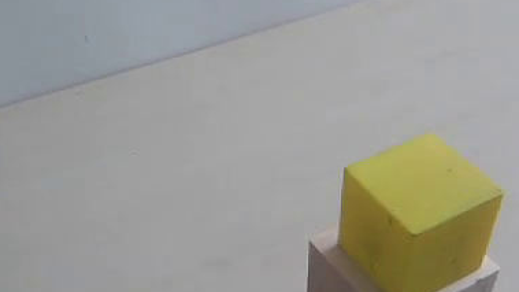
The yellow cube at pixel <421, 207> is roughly 8.2 centimetres across.
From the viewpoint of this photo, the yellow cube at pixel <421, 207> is 33.4 centimetres away.
